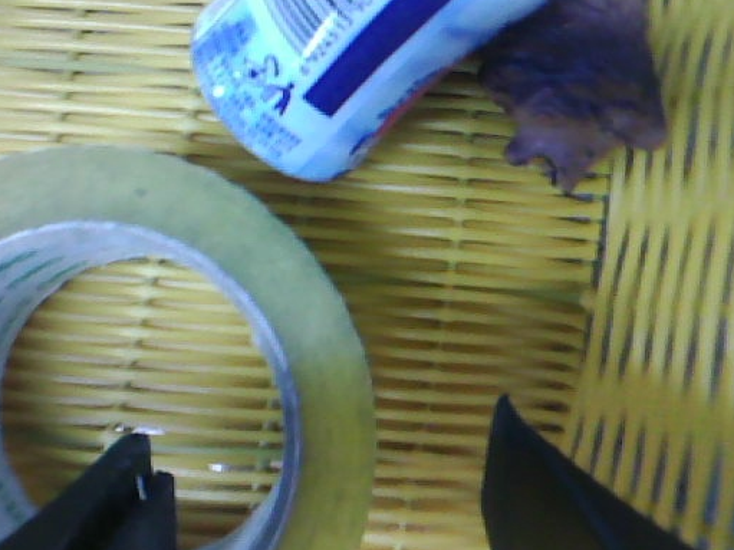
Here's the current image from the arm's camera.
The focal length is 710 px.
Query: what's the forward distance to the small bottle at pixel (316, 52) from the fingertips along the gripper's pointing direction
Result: 4.7cm.
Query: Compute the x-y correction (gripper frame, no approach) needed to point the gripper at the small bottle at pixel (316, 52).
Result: Left: 0.2cm, up: 6.5cm.
